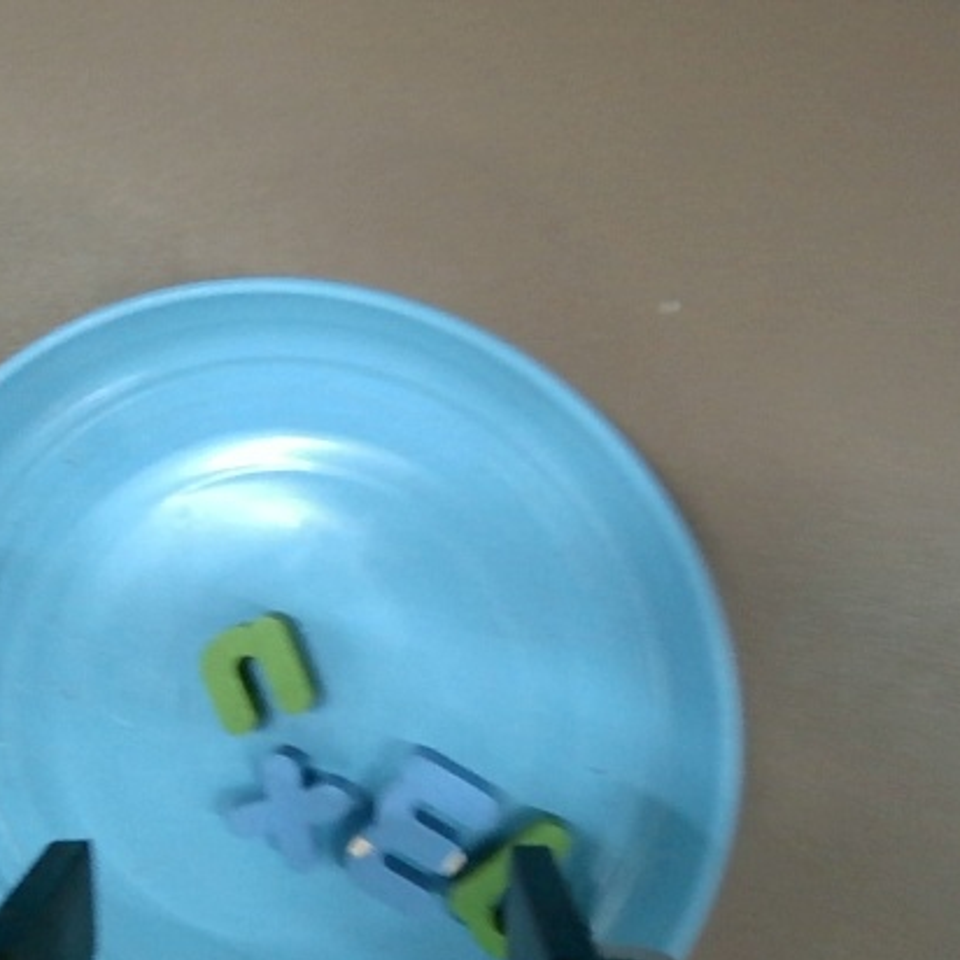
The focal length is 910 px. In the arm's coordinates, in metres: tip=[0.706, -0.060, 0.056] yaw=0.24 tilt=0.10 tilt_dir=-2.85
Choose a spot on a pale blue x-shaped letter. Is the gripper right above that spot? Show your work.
Pale blue x-shaped letter: at (294, 807)
Where the gripper would land: (331, 815)
Error right in the picture ≈ -0.009 m
Error up in the picture ≈ 0.002 m
Picture right, in the arm's axes = (cos(yaw), sin(yaw)) = (cos(0.24), sin(0.24)) = (0.971, 0.238)
Picture up, in the arm's axes = (-sin(yaw), cos(yaw)) = (-0.238, 0.971)
Move = error right × picture right + error up × picture up = -0.009 × (0.971, 0.238) + 0.002 × (-0.238, 0.971) = (-0.009, 0.000) m
Goal = tip + move = (0.706, -0.060) + (-0.009, 0.000) = (0.697, -0.060) m
Distance to move = √((-0.009)² + 0.000²) = 0.009 m
Lined up (within 0.02 m)? 0.009 < 0.02, so yes
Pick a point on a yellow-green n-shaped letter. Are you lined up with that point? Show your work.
Yellow-green n-shaped letter: at (262, 667)
Where the gripper would land: (331, 815)
Error right in the picture ≈ -0.016 m
Error up in the picture ≈ 0.035 m
Picture right, in the arm's axes = (cos(yaw), sin(yaw)) = (cos(0.24), sin(0.24)) = (0.971, 0.238)
Picture up, in the arm's axes = (-sin(yaw), cos(yaw)) = (-0.238, 0.971)
Move = error right × picture right + error up × picture up = -0.016 × (0.971, 0.238) + 0.035 × (-0.238, 0.971) = (-0.024, 0.030) m
Goal = tip + move = (0.706, -0.060) + (-0.024, 0.030) = (0.682, -0.030) m
Distance to move = √((-0.024)² + 0.030²) = 0.038 m
Lined up (within 0.02 m)? 0.038 ≥ 0.02, so no
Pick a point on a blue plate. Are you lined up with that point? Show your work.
Blue plate: at (24, 516)
Where the gripper would land: (331, 815)
Error right in the picture ≈ -0.070 m
Error up in the picture ≈ 0.072 m
Picture right, in the arm's axes = (cos(yaw), sin(yaw)) = (cos(0.24), sin(0.24)) = (0.971, 0.238)
Picture up, in the arm's axes = (-sin(yaw), cos(yaw)) = (-0.238, 0.971)
Move = error right × picture right + error up × picture up = -0.070 × (0.971, 0.238) + 0.072 × (-0.238, 0.971) = (-0.085, 0.053) m
Goal = tip + move = (0.706, -0.060) + (-0.085, 0.053) = (0.621, -0.007) m
Distance to move = √((-0.085)² + 0.053²) = 0.100 m
Lined up (within 0.02 m)? 0.100 ≥ 0.02, so no
